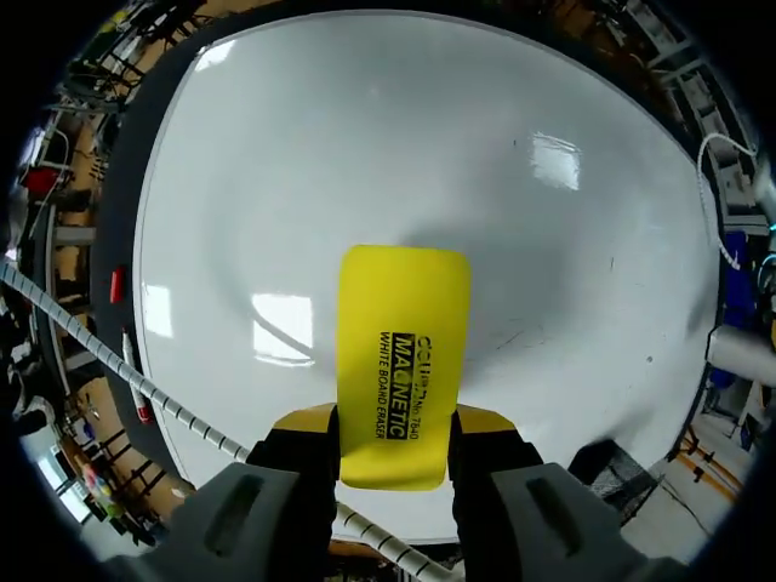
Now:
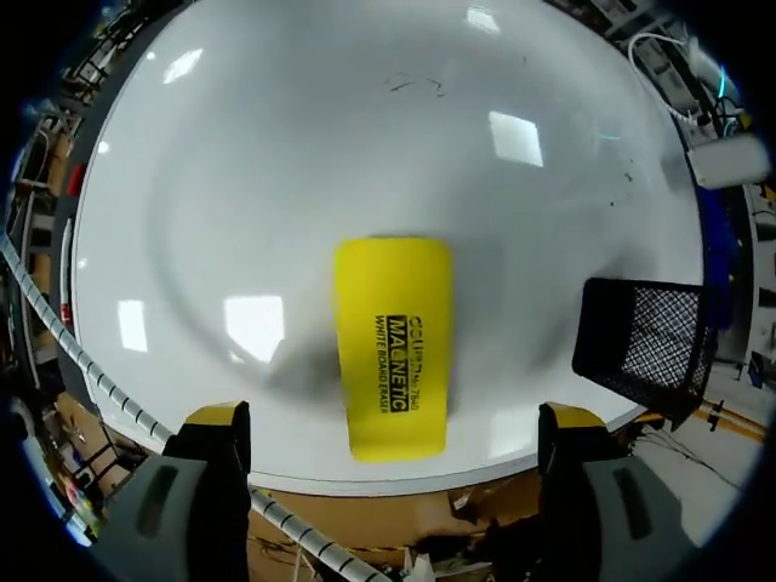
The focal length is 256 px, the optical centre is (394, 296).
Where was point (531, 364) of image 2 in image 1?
hidden
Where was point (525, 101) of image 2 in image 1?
[594, 332]
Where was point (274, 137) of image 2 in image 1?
hidden
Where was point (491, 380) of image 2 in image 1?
hidden
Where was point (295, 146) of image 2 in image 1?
hidden
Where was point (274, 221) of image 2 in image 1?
hidden
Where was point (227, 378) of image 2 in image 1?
[350, 505]
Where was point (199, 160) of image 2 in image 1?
[316, 389]
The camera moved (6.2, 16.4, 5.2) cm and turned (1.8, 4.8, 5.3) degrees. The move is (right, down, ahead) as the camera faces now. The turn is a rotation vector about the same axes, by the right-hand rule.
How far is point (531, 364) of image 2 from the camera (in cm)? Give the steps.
In image 1: hidden, so can't triangulate
Depth by eye ≈ 14.4 cm
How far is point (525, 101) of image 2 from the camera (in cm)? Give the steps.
In image 1: (594, 332)
Lens distortion: too large to triangulate
Depth by eye ≈ 12.8 cm
